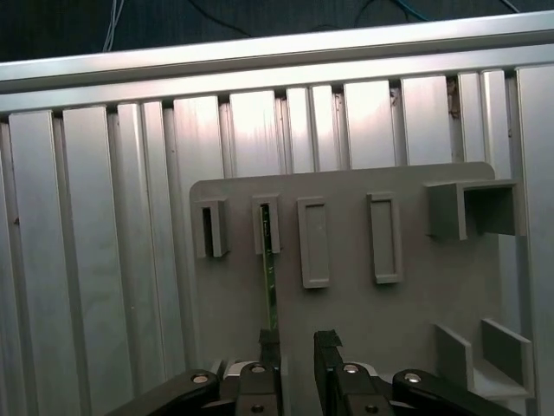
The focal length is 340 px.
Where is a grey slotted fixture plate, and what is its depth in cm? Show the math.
Position in the image: (410, 298)
Endpoints: (199, 301), (500, 280)
Apparent size = √((500 - 199)² + (301 - 280)²) = 302 px
Real size ≈ 20.5 cm
Depth = focal length · real size / apparent size = 340 · 20.5 / 302 = 23.1 cm
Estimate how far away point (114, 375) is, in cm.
24.4
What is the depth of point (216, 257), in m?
0.234
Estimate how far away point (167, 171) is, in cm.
24.3
